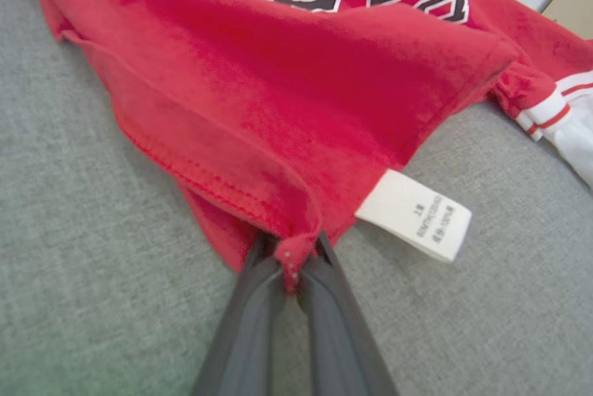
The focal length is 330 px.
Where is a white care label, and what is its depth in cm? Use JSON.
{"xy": [414, 215], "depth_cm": 10.1}
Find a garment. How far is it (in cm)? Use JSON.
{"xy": [290, 87], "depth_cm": 12.5}
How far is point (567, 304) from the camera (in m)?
0.121
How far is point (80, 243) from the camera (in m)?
0.080
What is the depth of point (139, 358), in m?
0.071
